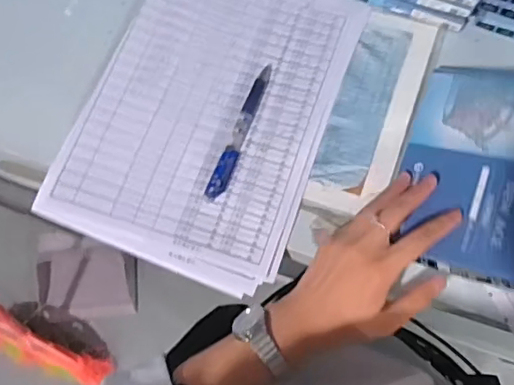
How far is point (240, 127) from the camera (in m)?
0.508
